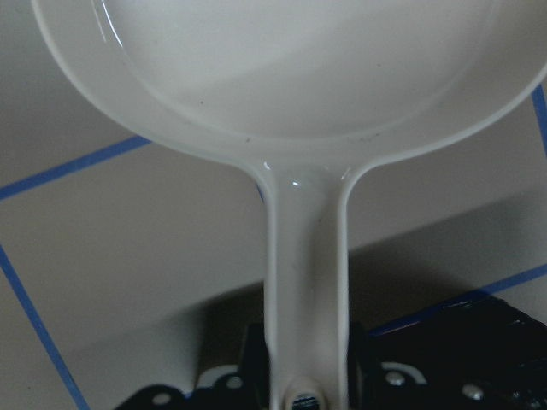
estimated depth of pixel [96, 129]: 33 cm.
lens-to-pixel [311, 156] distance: 15 cm.
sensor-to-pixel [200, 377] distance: 37 cm.
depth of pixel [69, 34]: 17 cm.
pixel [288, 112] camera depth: 21 cm.
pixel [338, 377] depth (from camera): 14 cm.
